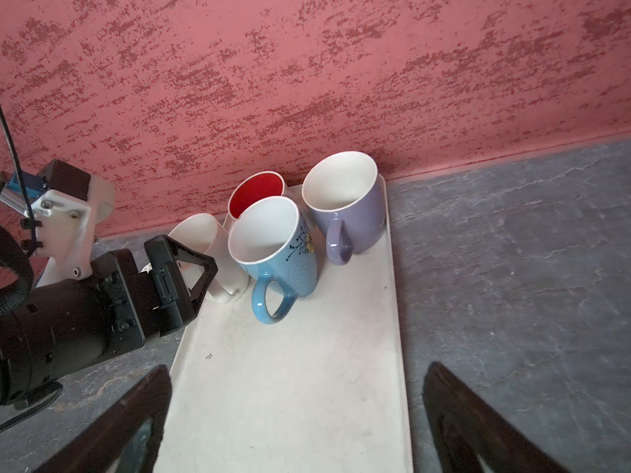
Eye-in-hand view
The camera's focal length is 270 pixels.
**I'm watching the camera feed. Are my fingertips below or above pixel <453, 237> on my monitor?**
Below

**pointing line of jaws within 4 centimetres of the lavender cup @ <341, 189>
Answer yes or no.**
No

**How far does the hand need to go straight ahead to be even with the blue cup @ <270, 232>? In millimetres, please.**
214

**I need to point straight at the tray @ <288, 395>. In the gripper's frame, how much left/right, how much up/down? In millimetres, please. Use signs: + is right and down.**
[-2, 173]

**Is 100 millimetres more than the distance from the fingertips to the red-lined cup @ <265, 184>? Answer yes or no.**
No

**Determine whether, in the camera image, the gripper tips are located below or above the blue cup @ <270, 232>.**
Below

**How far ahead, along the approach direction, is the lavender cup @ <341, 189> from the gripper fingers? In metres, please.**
0.260

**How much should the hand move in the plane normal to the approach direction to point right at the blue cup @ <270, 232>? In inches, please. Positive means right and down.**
[-0.9, 2.1]

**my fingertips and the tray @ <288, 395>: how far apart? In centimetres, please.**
20.4

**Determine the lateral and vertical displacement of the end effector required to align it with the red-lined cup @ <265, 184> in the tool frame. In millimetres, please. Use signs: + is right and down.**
[-36, 30]

